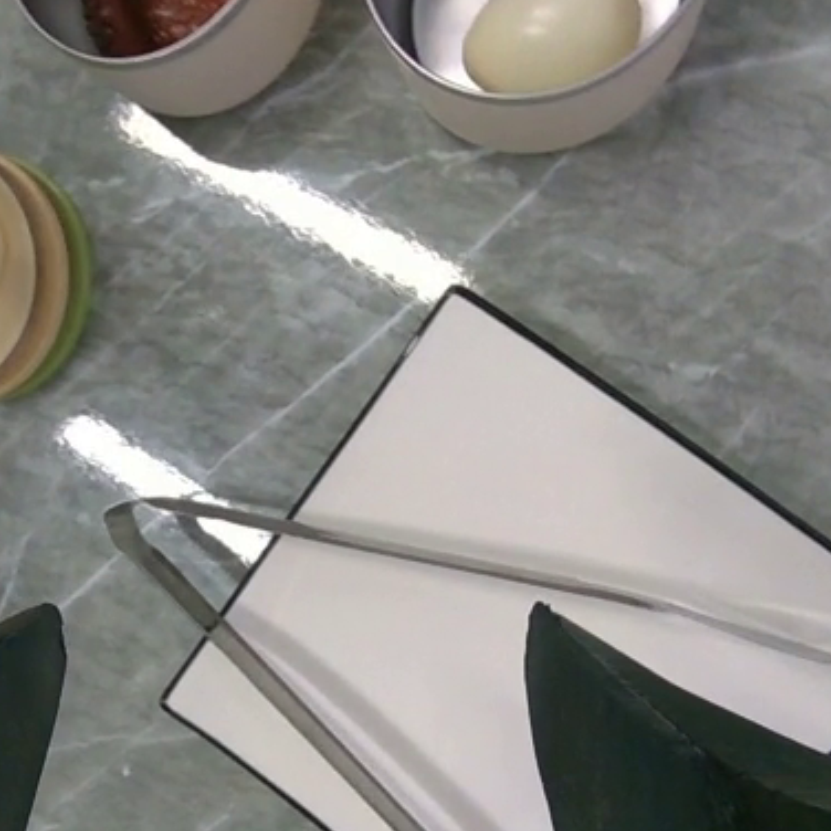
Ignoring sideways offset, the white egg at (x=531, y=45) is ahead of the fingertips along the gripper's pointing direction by 23 cm.
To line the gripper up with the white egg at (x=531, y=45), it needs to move 8 cm to the right.
